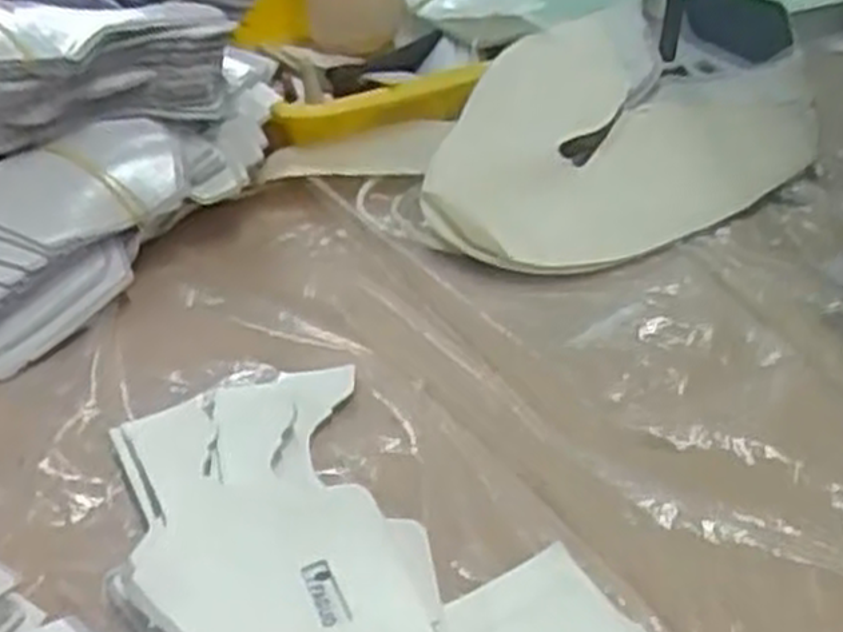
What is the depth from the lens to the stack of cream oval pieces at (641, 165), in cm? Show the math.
Edges: (420, 201), (802, 71)
Real span across the line of sight ≈ 23.7 cm
Span in pixels = √((802 - 420)² + (201 - 71)²) = 404 px
Focal length ≈ 1070 px
Depth = focal length × real span / span in pixels = 1070 × 23.7 / 404 = 62.8 cm
